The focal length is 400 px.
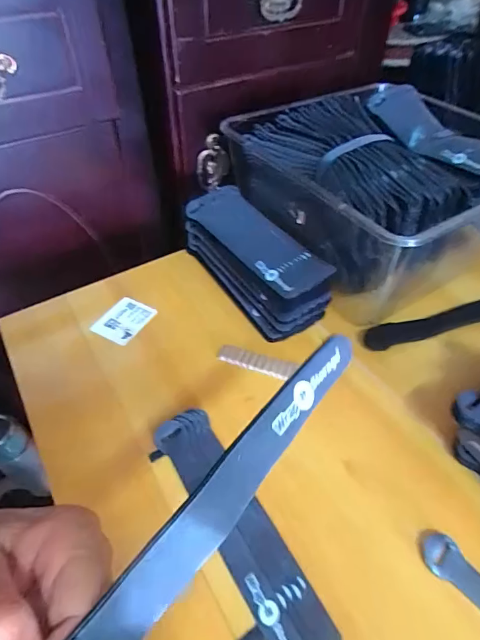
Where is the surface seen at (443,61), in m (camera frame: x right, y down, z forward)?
(0.360, -0.458, 0.680)

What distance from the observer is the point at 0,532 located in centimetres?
16.8

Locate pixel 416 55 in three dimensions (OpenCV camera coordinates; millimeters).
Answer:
(315, -473, 690)

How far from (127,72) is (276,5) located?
0.214 metres

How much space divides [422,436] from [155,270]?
0.364 metres

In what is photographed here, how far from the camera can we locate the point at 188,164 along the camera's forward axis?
1.921 ft

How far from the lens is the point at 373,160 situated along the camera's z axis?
40.6 centimetres

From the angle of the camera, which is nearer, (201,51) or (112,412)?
(112,412)

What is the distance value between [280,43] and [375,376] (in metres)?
0.472

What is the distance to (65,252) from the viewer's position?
57.5cm

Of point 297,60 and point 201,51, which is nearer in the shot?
point 201,51

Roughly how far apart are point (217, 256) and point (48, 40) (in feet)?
0.940

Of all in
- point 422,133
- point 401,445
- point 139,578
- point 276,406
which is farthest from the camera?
point 422,133

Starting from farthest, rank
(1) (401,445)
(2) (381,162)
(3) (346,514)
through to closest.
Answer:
(2) (381,162) > (1) (401,445) > (3) (346,514)

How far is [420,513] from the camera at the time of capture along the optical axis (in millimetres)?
323

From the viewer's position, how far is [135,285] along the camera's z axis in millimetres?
512

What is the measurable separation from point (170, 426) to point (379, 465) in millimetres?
184

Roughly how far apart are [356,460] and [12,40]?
516 millimetres

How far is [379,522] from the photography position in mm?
318

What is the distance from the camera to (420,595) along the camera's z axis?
285 mm

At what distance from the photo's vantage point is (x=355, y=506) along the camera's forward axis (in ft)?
1.067

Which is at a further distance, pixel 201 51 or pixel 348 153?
pixel 201 51

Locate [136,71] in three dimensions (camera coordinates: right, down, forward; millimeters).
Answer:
(-135, -324, 511)
